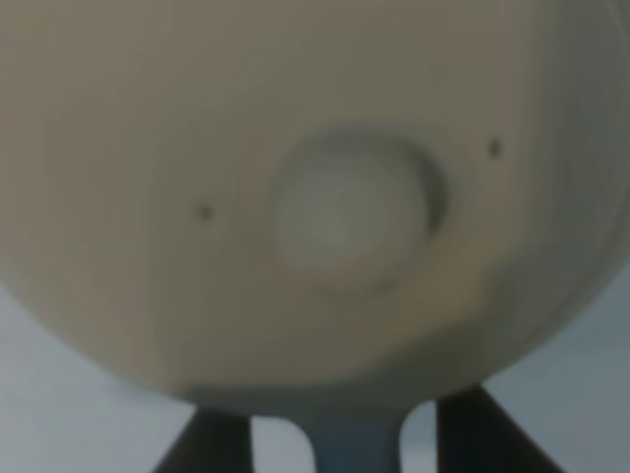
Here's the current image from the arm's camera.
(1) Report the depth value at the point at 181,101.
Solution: 8.9 cm
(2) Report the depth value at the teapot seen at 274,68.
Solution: 8.8 cm
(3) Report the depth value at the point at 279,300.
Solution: 9.9 cm
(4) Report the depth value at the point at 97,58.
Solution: 8.9 cm
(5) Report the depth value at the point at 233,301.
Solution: 9.8 cm
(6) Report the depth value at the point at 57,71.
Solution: 9.0 cm
